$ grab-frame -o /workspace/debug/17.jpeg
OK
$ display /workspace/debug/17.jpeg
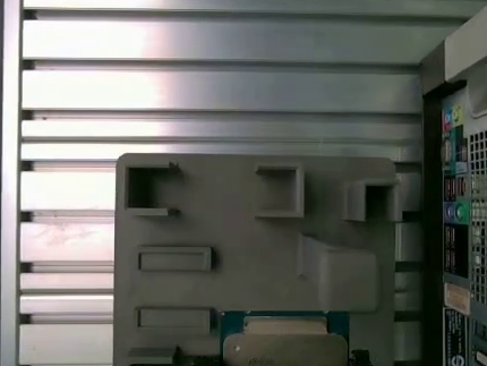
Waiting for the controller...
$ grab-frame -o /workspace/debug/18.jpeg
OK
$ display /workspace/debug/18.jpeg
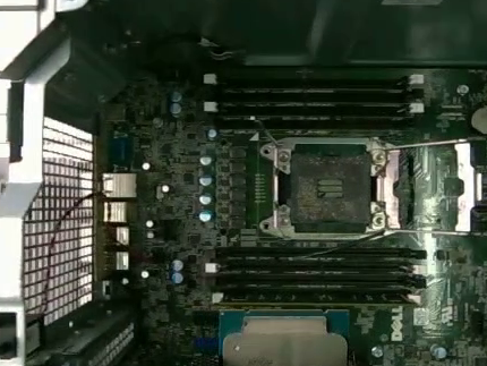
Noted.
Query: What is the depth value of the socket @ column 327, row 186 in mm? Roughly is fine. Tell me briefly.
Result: 331 mm or so.
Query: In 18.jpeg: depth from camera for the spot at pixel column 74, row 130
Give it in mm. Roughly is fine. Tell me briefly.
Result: Somewhere near 275 mm.
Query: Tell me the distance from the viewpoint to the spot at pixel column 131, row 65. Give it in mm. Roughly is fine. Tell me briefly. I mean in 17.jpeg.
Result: Roughly 362 mm from the viewpoint.
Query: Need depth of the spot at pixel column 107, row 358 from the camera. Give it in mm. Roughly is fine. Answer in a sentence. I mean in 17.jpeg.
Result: I'd say 349 mm.
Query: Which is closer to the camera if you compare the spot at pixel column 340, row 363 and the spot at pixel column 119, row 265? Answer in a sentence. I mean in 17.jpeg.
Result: Pretty sure it's the spot at pixel column 340, row 363.
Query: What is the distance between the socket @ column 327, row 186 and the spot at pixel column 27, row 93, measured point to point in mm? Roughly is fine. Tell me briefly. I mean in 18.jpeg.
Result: Around 207 mm, point to point.
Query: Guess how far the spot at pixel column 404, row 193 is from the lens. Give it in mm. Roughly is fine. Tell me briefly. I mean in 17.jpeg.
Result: Somewhere near 356 mm.
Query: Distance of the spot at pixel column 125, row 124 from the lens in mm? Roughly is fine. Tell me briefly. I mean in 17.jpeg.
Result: Approximately 360 mm.
